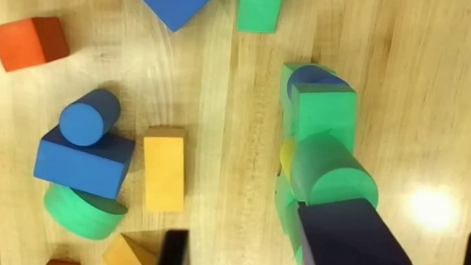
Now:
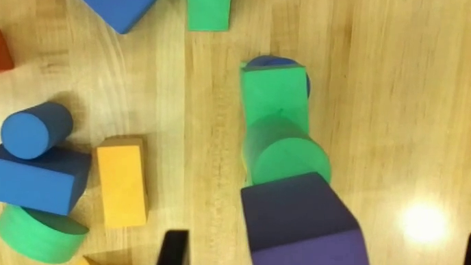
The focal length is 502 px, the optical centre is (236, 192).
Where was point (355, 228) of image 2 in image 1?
out of view
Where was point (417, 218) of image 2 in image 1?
[436, 221]
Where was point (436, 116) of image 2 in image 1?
[463, 127]
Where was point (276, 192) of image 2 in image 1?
[331, 217]
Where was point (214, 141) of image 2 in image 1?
[251, 136]
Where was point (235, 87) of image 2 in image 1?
[275, 87]
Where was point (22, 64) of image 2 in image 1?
[77, 52]
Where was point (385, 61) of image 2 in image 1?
[420, 72]
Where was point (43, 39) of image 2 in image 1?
[98, 30]
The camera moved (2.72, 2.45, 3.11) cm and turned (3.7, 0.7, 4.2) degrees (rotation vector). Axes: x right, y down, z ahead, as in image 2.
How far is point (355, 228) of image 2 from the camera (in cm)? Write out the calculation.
Same point in image 1: out of view, so can't triangulate
Depth by eye ≈ 15.6 cm
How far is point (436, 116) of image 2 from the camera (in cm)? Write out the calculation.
Same point in image 1: (463, 127)
Lens distortion: small
Without the rotation = (463, 127) rotated by (-3.7, -0.7, -4.2) degrees = (450, 144)
Disparity in y = 144 - 116 = 28 px
Pixels from centre = 144 - 192 = -48 px
Depth = (focal length · move down - pixels from centre · move ahead) / disparity = (502 · 2.45 - (-48) · 3.11) / 28 = (1229.9 - (-149.28)) / 28 = 1379.18 / 28 = 49.3 cm
